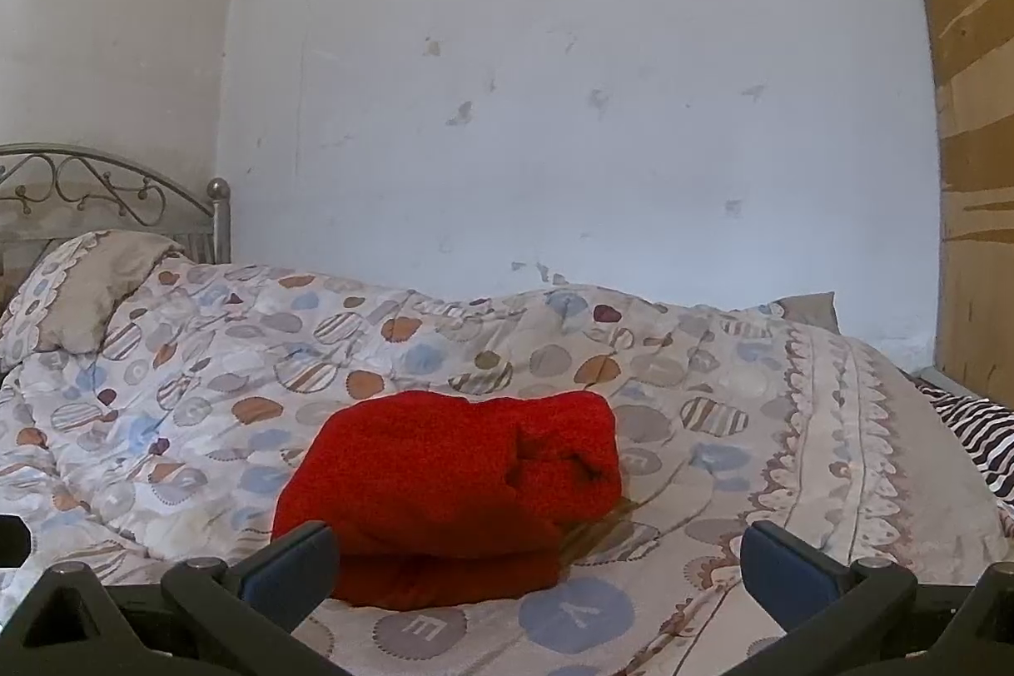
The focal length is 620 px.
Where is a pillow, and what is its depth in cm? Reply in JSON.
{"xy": [90, 294], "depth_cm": 88.7}
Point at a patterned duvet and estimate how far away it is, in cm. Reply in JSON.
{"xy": [741, 468], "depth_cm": 55.6}
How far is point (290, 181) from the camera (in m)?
1.878
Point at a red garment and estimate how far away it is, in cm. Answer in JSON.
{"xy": [448, 493], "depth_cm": 33.7}
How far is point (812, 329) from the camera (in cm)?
90.1
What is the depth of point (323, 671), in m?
0.062
